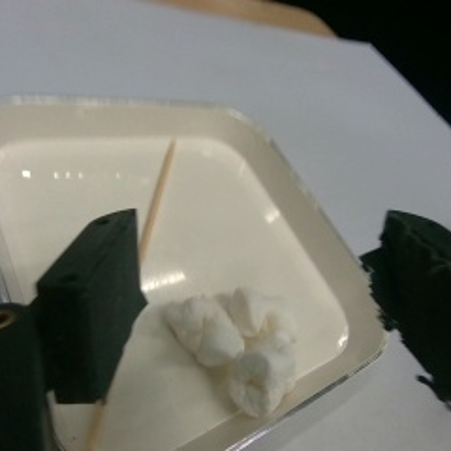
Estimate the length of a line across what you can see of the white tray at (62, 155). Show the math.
Actual size ≈ 15.3 cm
Edge pixels: (71, 99), (271, 427)
Size in pixels = √((271 − 71)² + (427 − 99)²) = 384 px
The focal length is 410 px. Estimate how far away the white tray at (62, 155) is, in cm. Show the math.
Distance from the camera = focal length × actual size ÷ size in pixels = 410 × 15.3 ÷ 384 = 16.3 cm
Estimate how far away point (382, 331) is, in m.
0.180
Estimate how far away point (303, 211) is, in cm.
21.2
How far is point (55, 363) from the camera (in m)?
0.070
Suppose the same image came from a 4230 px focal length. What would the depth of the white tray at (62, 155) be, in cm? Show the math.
Distance from the camera = focal length × actual size ÷ size in pixels = 4230 × 15.3 ÷ 384 = 168.5 cm
